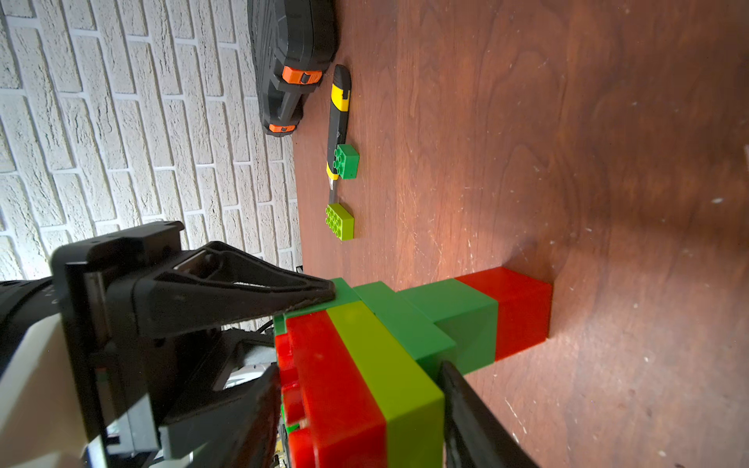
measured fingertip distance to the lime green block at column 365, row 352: 0.010 m
